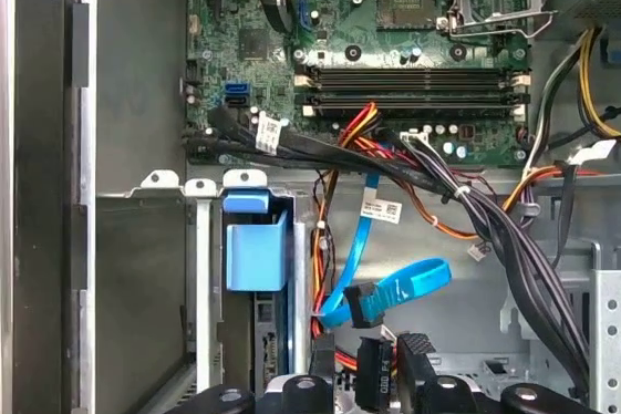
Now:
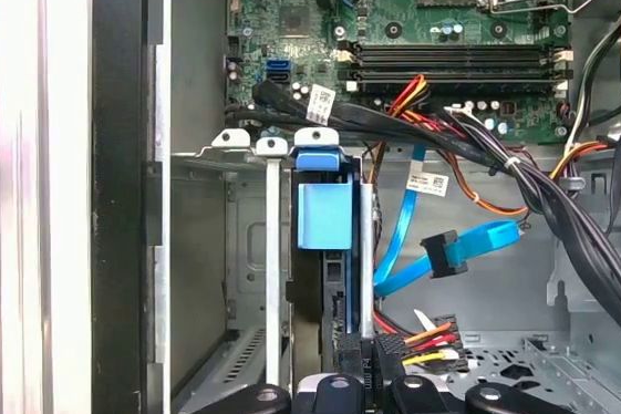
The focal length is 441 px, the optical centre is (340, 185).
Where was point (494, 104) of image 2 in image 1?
[452, 128]
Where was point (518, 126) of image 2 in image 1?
[477, 150]
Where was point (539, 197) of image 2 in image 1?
[488, 227]
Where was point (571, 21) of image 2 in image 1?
[532, 43]
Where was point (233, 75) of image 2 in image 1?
[191, 99]
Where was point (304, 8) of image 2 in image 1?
[264, 31]
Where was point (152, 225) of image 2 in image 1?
[77, 268]
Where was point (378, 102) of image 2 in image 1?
[335, 126]
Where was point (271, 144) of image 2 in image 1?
[200, 185]
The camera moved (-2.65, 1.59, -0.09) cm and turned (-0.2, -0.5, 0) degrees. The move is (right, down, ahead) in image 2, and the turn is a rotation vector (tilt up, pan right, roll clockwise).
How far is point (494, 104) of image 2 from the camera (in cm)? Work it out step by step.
In image 1: (452, 128)
Lens distortion: small
Without the rotation = (452, 128) rotated by (0.2, 0.5, 0) degrees = (456, 126)
Parallax in x = 456 - 494 = -38 px
Pixels from centre = 456 - 340 = 116 px
Depth = (focal length × move right - pixels from centre × move ahead) / parallax = (441 × (-2.65) - 116 × (-0.09)) / (-38) = (-1168.65 - (-10.44)) / (-38) = -1158.21 / (-38) = 30.5 cm
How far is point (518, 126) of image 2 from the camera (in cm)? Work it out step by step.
In image 1: (477, 150)
Lens distortion: small
Without the rotation = (477, 150) rotated by (0.2, 0.5, 0) degrees = (481, 148)
Parallax in x = 481 - 518 = -37 px
Pixels from centre = 481 - 340 = 141 px
Depth = (focal length × move right - pixels from centre × move ahead) / parallax = (441 × (-2.65) - 141 × (-0.09)) / (-37) = (-1168.65 - (-12.69)) / (-37) = -1155.96 / (-37) = 31.2 cm
